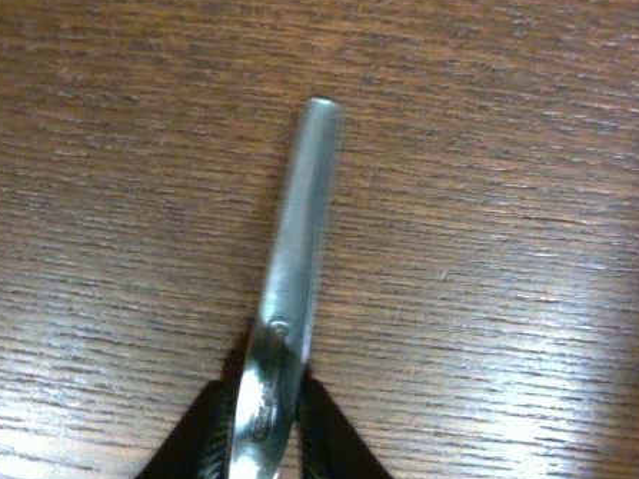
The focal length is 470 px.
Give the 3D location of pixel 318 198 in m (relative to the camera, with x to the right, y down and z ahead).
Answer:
(0.000, -0.008, 0.085)

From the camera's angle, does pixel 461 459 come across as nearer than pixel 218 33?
No

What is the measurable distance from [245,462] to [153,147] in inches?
2.58

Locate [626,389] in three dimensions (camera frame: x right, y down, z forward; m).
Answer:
(0.061, 0.030, 0.099)

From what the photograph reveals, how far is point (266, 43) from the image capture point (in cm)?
7.9

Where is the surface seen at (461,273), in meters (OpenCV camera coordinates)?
(0.027, 0.007, 0.092)

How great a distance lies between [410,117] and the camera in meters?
0.083

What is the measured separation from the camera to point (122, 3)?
0.076 m

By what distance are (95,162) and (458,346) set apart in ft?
0.261

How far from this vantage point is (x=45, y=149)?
0.272 ft

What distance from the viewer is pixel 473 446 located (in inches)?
4.03

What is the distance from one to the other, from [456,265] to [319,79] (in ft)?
0.141

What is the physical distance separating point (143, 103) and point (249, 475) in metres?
0.077

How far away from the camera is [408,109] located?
8.3 cm

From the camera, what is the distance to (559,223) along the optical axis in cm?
8.9

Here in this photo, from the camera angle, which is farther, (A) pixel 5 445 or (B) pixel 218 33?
(A) pixel 5 445

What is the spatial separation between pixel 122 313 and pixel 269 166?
0.142 ft

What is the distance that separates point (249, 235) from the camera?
0.089 meters

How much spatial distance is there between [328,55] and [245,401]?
0.067 m

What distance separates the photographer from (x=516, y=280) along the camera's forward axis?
0.092m
